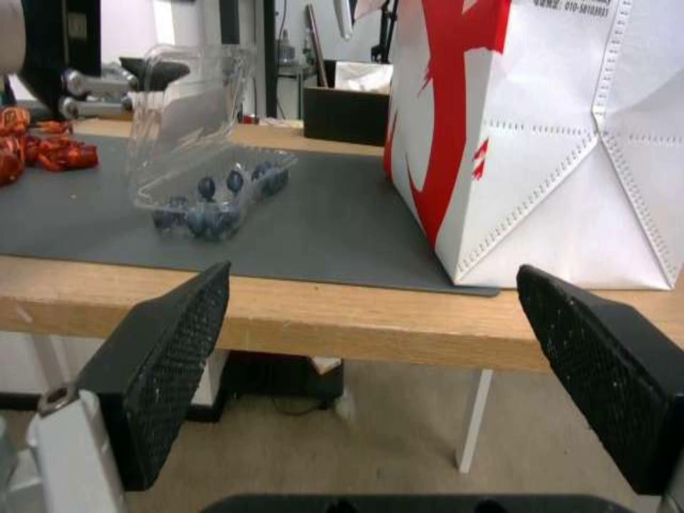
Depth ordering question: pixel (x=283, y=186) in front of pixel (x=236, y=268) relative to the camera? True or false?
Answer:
False
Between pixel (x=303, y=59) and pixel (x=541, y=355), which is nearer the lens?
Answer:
pixel (x=541, y=355)
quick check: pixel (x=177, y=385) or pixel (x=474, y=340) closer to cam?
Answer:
pixel (x=177, y=385)
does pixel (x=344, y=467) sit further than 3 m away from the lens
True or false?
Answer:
False
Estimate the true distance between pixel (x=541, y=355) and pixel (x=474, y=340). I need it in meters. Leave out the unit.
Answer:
0.047
